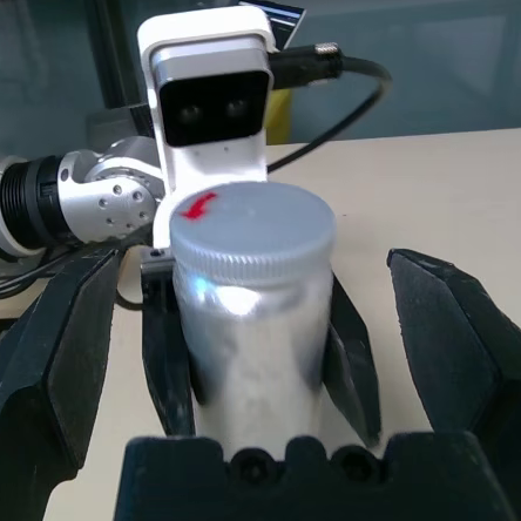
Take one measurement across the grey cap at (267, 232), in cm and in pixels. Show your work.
True size ≈ 4.6 cm
Edge pixels: (170, 232), (335, 232)
Size in pixels = 335 - 170 = 165 px
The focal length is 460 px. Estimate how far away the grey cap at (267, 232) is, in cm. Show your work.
Depth = focal length × true size / size in pixels = 460 × 4.6 / 165 = 12.8 cm
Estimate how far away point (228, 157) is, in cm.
21.0
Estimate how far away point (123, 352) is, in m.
0.360
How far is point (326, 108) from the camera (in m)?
1.076
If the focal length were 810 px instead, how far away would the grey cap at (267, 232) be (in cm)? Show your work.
Depth = focal length × true size / size in pixels = 810 × 4.6 / 165 = 22.6 cm
